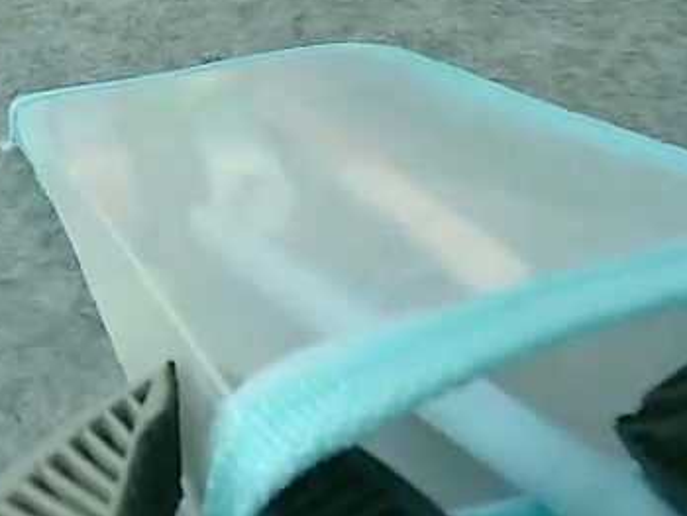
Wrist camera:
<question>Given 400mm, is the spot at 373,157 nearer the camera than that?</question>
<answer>Yes.</answer>
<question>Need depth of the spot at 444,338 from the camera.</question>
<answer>109mm.</answer>
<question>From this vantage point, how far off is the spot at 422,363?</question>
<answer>107mm.</answer>
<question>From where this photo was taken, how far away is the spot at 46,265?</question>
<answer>251mm.</answer>
